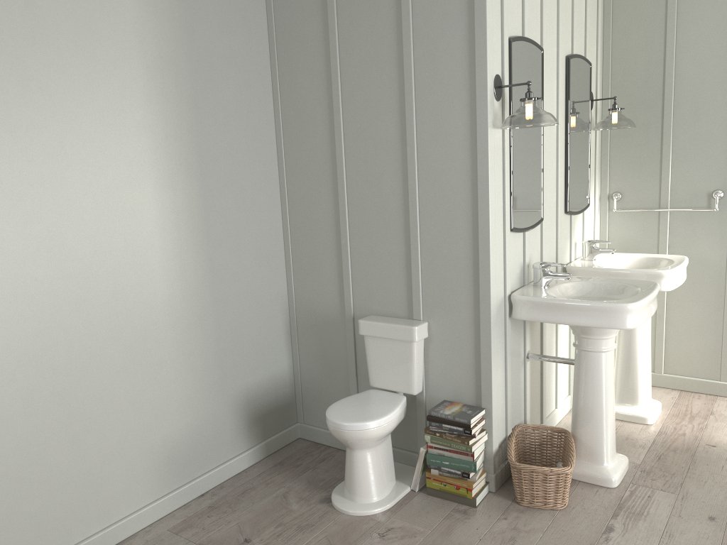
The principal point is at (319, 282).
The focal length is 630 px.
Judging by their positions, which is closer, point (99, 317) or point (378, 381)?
point (99, 317)

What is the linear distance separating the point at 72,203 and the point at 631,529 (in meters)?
2.58

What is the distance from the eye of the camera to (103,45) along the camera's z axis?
2.49m

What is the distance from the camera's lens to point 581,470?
9.64 feet

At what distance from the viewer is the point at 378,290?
3097 mm

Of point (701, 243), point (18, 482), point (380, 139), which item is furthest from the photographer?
point (701, 243)

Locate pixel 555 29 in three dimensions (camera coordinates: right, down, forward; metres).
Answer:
(1.20, -1.28, 3.18)

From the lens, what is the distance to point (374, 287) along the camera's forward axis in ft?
10.2

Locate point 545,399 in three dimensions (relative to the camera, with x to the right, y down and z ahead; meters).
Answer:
(1.22, 0.63, 3.38)

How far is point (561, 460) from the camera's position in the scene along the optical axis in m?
3.02

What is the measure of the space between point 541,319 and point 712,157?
1782 millimetres

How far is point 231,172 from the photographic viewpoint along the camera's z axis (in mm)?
3082

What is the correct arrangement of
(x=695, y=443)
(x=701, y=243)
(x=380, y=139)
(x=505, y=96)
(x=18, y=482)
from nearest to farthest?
(x=18, y=482) → (x=505, y=96) → (x=380, y=139) → (x=695, y=443) → (x=701, y=243)

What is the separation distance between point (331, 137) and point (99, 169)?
44.9 inches

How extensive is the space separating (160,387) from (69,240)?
0.78 meters

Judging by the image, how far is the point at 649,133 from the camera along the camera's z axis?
380 cm

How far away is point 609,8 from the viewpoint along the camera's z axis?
150 inches

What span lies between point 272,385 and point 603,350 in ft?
5.47

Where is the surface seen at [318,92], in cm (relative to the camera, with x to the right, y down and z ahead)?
(0, -94, 310)

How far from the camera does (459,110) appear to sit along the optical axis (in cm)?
267

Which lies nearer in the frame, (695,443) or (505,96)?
(505,96)

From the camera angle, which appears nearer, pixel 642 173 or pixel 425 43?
pixel 425 43

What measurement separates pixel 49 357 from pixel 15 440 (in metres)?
0.32
